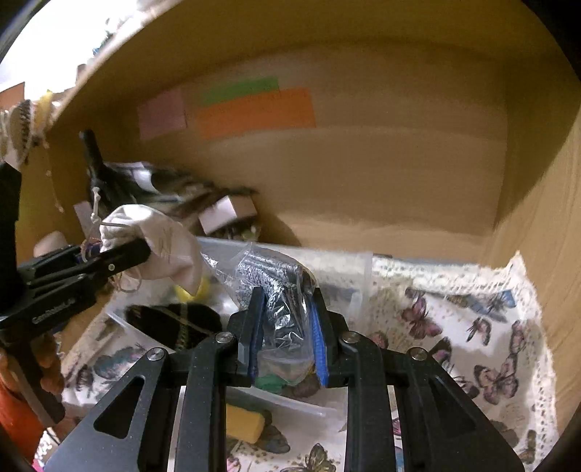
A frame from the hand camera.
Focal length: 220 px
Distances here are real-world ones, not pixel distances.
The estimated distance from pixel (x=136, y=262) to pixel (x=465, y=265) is 0.411 m.
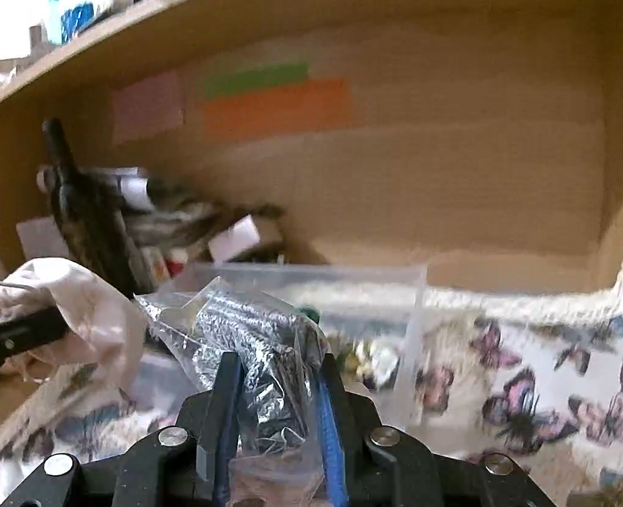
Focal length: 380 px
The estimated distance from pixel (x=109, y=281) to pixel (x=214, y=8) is 0.330 m.
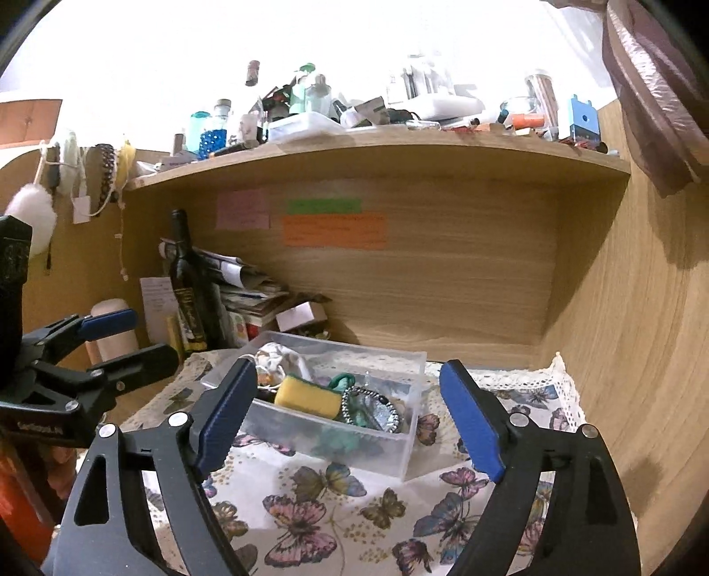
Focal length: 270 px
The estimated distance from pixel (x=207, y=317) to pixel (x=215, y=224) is 0.254 m.
